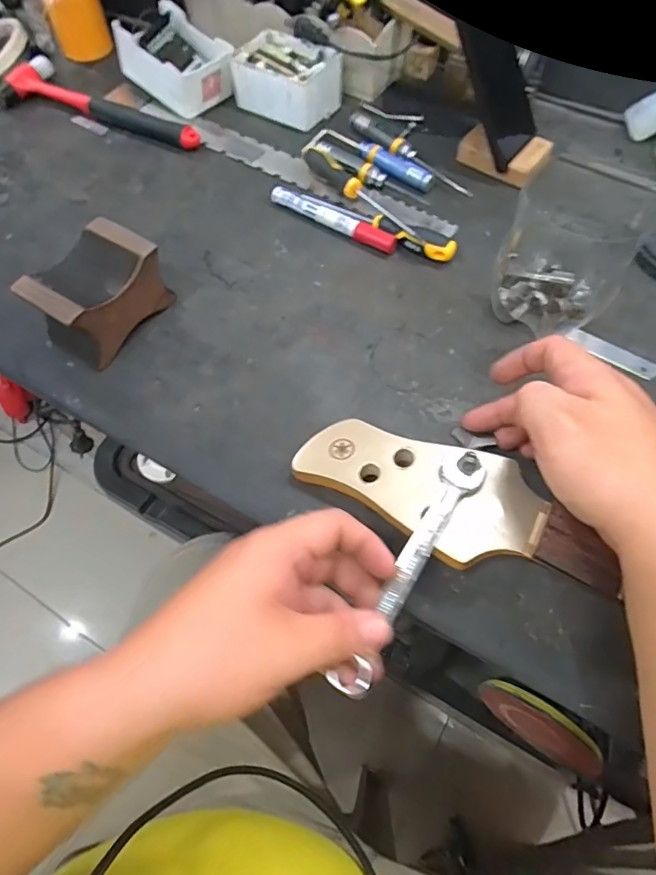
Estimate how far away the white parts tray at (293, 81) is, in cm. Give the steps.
Edges: (232, 81), (342, 81)
Actual size parallel to the image plane ≈ 12.1 cm
Size in the image = 342 − 232 = 110 px
Focal length ≈ 510 px
Distance from the camera = focal length × actual size / size in the image = 510 × 12.1 / 110 = 56.1 cm
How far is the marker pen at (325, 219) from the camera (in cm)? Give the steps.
Edges: (273, 188), (396, 246)
Actual size parallel to the image plane ≈ 12.7 cm
Size in the image = √((396 − 273)² + (246 − 188)²) = 136 px
Distance from the camera = focal length × actual size / size in the image = 510 × 12.7 / 136 = 47.6 cm
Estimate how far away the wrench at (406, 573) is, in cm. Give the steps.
Edges: (473, 453), (340, 693)
Actual size parallel to the image plane ≈ 16.1 cm
Size in the image = √((473 − 340)² + (693 − 453)²) = 274 px
Distance from the camera = focal length × actual size / size in the image = 510 × 16.1 / 274 = 30.0 cm
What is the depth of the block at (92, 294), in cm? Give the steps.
Edges: (49, 335), (157, 246)
Actual size parallel to the image plane ≈ 11.1 cm
Size in the image = √((157 − 49)² + (335 − 246)²) = 140 px
Distance from the camera = focal length × actual size / size in the image = 510 × 11.1 / 140 = 40.4 cm
